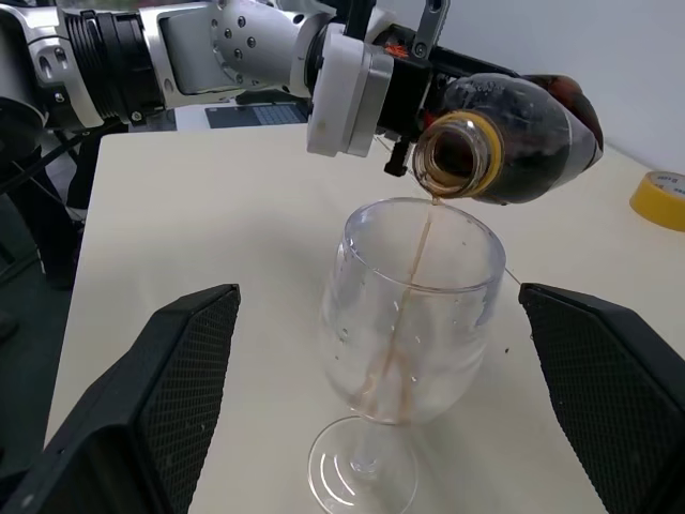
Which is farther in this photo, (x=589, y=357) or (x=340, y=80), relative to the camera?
(x=340, y=80)

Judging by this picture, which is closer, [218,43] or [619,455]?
[619,455]

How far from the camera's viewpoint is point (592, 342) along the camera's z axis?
76 millimetres

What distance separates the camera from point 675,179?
57.0 cm

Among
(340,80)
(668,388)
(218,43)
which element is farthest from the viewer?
(218,43)

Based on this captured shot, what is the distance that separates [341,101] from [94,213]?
41.0cm

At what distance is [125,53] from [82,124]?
0.172 feet

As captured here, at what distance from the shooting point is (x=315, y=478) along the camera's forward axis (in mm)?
268

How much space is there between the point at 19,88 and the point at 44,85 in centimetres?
1.2

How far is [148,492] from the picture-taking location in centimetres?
6.1

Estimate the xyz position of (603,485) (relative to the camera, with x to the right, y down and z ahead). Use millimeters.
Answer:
(46, 40, 73)

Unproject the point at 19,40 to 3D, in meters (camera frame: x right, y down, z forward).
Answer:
(-0.179, -0.121, 0.233)

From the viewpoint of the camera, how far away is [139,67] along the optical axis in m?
0.254

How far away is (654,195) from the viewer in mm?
551

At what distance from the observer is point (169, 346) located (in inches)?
2.68

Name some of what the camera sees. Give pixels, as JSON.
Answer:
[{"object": "dark drink", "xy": [411, 273]}]

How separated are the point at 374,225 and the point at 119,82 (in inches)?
7.44

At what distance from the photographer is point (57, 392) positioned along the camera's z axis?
0.301 meters
